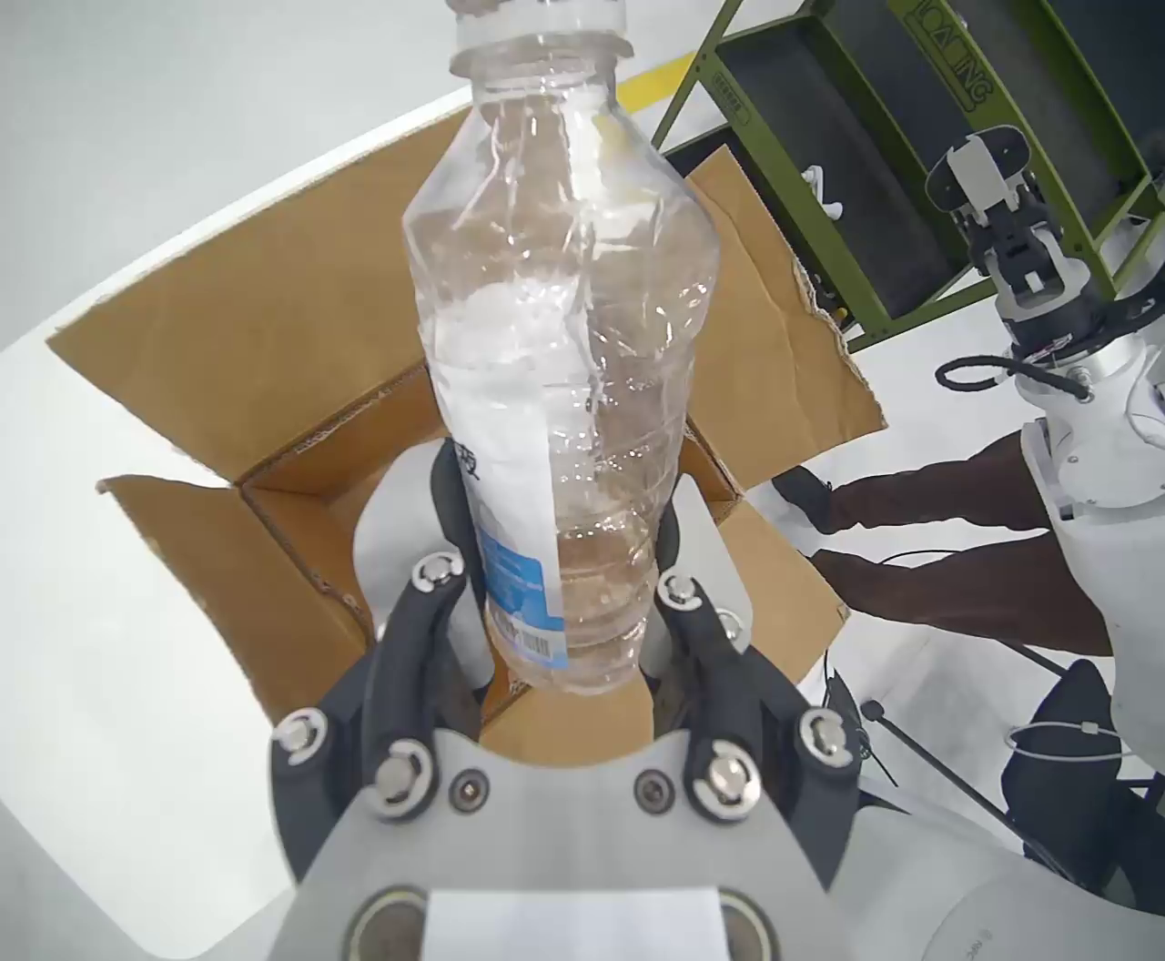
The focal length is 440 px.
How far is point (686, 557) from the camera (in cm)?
10.2
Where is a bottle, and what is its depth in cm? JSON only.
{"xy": [560, 383], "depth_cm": 8.0}
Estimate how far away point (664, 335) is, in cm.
8.3
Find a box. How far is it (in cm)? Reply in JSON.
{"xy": [274, 300], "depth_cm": 23.2}
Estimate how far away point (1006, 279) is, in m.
0.27
